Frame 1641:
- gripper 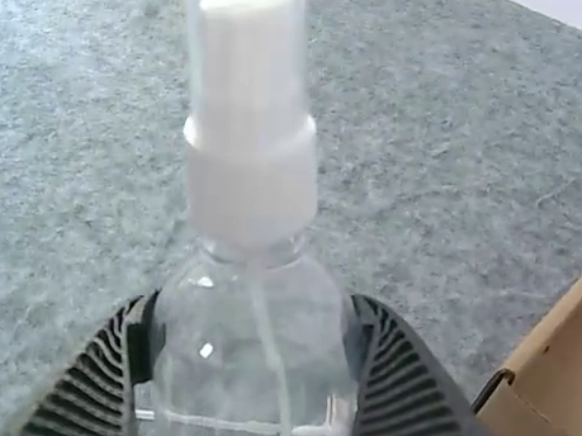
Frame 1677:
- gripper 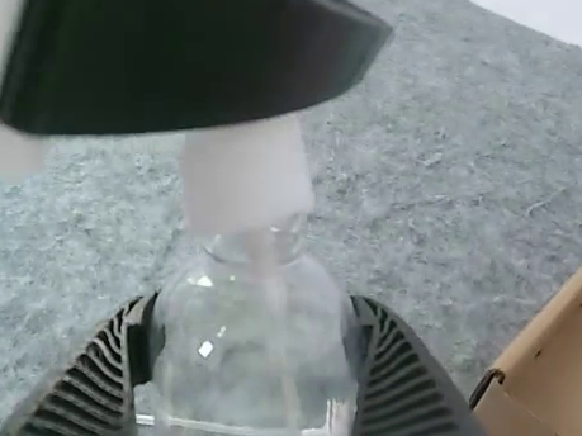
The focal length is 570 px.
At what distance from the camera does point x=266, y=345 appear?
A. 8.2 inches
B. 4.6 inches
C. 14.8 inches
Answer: B.
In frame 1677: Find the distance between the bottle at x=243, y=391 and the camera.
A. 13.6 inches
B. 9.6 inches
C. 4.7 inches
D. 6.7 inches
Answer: C.
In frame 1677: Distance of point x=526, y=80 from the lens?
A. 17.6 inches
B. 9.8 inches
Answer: A.
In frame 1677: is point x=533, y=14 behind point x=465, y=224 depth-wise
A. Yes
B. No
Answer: A.
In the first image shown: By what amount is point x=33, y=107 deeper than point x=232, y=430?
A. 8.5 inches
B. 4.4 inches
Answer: A.
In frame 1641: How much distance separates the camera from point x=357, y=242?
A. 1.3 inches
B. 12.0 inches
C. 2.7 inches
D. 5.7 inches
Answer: B.
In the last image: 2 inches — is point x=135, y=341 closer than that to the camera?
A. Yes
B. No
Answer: B.
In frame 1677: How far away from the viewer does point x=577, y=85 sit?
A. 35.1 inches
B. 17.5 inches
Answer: B.
